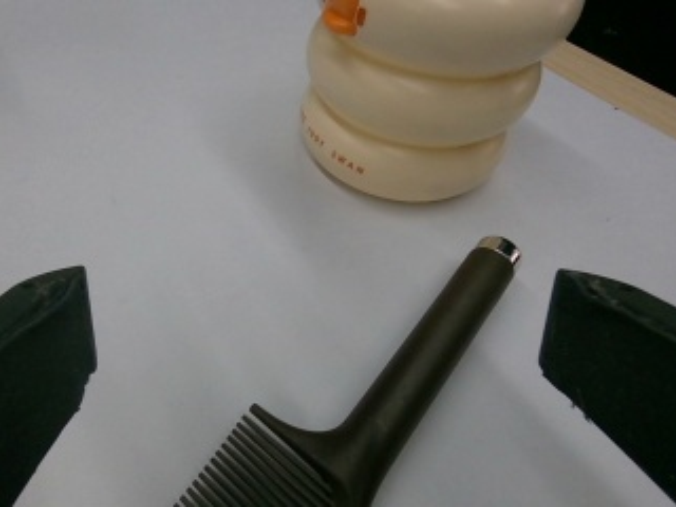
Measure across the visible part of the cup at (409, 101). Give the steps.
Real size ≈ 9.9 cm
Edge pixels: (303, 101), (531, 101)
Size in pixels = 531 - 303 = 228 px
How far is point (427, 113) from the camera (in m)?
0.177
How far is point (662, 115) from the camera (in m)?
0.318
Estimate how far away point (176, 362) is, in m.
0.166
